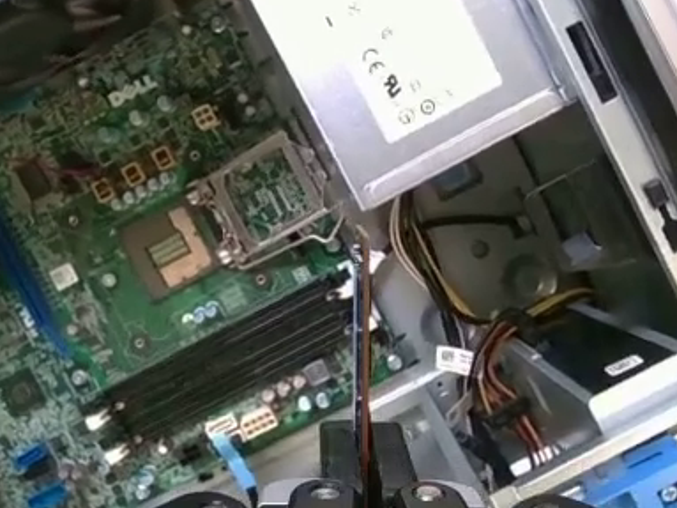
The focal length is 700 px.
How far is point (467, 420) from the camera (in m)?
0.364
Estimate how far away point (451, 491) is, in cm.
12.1
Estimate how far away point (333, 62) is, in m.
0.230
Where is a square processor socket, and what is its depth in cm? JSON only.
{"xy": [167, 250], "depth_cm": 37.7}
